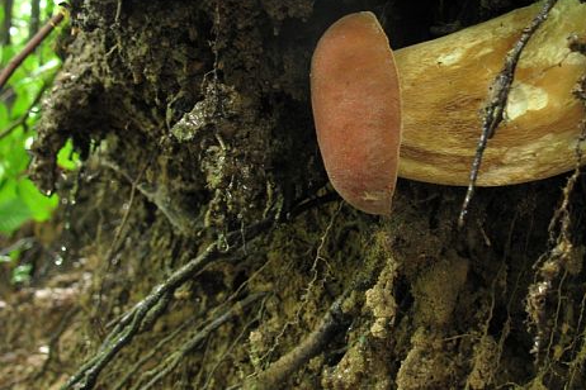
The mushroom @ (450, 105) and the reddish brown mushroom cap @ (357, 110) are 3.8 centimetres apart.
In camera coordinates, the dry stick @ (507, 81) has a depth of 40.6 centimetres.
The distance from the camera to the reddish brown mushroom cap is 44.3 centimetres.
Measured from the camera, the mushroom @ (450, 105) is 44.7 centimetres away.
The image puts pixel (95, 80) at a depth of 55.7 centimetres.
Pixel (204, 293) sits 62.2 centimetres from the camera.
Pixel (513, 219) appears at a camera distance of 49.9 centimetres.
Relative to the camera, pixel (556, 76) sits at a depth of 42.7 centimetres.
